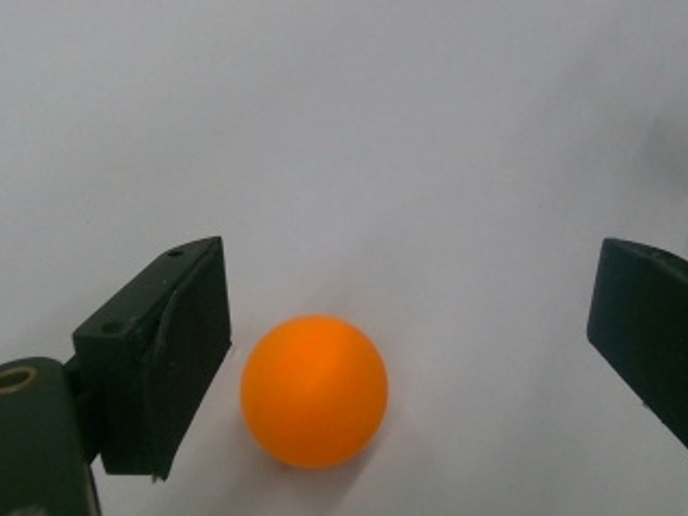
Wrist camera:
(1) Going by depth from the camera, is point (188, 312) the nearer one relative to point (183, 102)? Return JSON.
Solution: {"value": true}
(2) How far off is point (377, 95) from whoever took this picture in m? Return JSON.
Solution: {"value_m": 0.215}
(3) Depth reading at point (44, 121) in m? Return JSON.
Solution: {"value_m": 0.184}
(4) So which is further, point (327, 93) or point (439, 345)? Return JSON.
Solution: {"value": "point (327, 93)"}
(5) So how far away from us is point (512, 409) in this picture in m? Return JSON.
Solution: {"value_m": 0.154}
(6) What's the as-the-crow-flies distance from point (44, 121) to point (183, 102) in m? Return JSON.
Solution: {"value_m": 0.052}
